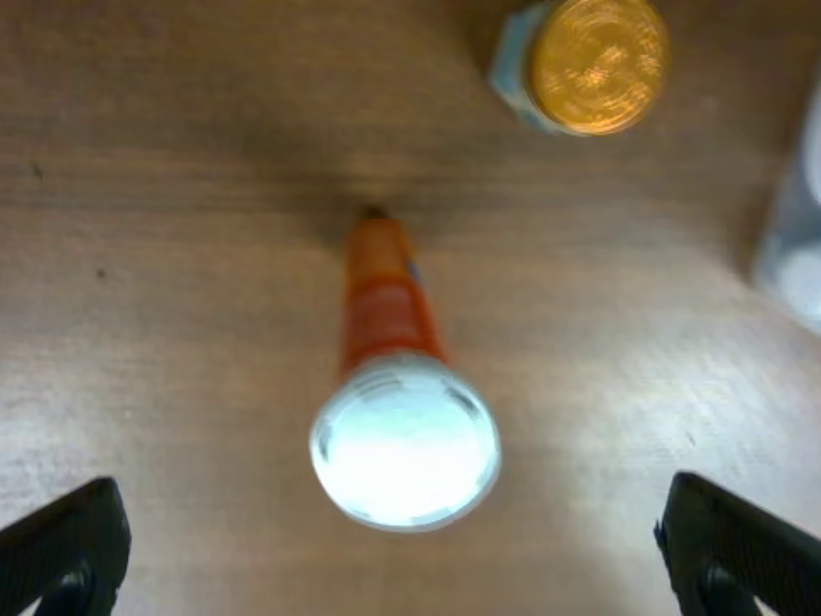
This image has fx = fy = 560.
<question>Would a rightward sideways sweep of the gripper, in the camera's view, be the direction that could clip the gold lid?</question>
<answer>yes</answer>
<question>Would telling the robot to swing its gripper leftward in the camera frame send it away from it or toward it, with respect to the gold lid?</question>
<answer>away from it</answer>
